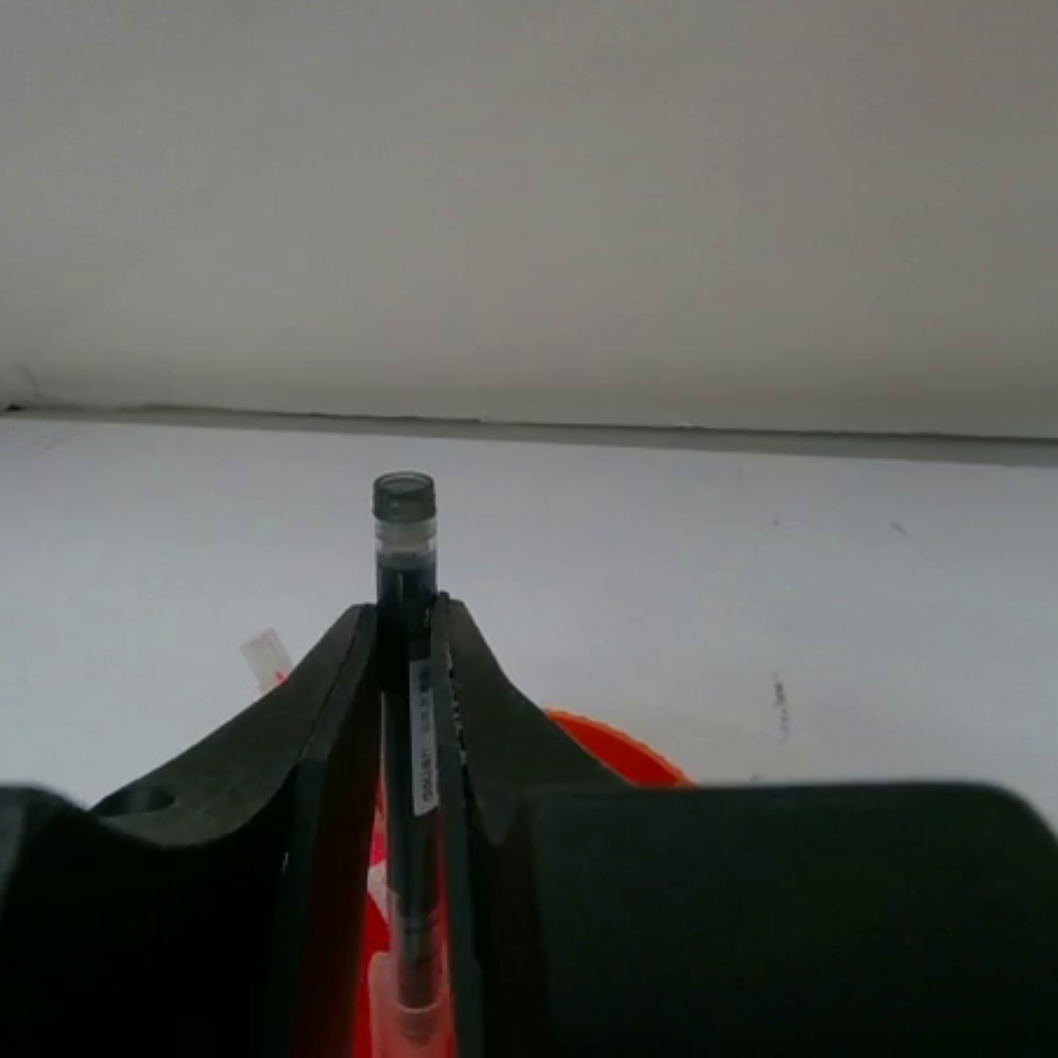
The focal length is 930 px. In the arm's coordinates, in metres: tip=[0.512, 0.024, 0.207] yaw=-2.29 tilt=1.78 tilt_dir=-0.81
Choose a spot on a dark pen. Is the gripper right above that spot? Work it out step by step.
Dark pen: pixel (406, 537)
Going straight down, the gripper lands at: (409, 622)
Gap right in the image ≈ 0.008 m
Gap up in the image ≈ -0.004 m
Image right, in the arm's axes = (cos(yaw), sin(yaw)) = (cos(-2.29), sin(-2.29)) = (-0.659, -0.752)
Image up, in the arm's axes = (-sin(yaw), cos(yaw)) = (0.752, -0.659)
Move = gap right × image right + gap up × image up = 0.008 × (-0.659, -0.752) + (-0.004) × (0.752, -0.659) = (-0.008, -0.003) m
Goal = tip + move = (0.512, 0.024) + (-0.008, -0.003) = (0.504, 0.021) m
Length of the move = √((-0.008)² + (-0.003)²) = 0.009 m
Lined up (within 0.02 m)? 0.009 < 0.02, so yes
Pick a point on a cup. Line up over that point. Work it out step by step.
Cup: pixel (630, 754)
Going straight down, the gripper lands at: (409, 622)
Gap right in the image ≈ 0.016 m
Gap up in the image ≈ 0.032 m, after correcting for the viewing angle (in raw pixels, the point is below the landing spot)
Image right, in the arm's axes = (cos(yaw), sin(yaw)) = (cos(-2.29), sin(-2.29)) = (-0.659, -0.752)
Image up, in the arm's axes = (-sin(yaw), cos(yaw)) = (0.752, -0.659)
Move = gap right × image right + gap up × image up = 0.016 × (-0.659, -0.752) + 0.032 × (0.752, -0.659) = (0.014, -0.033) m
Goal = tip + move = (0.512, 0.024) + (0.014, -0.033) = (0.526, -0.009) m
Length of the move = √(0.014² + (-0.033)²) = 0.036 m
Lined up before the move (within 0.02 m)? 0.036 ≥ 0.02, so no
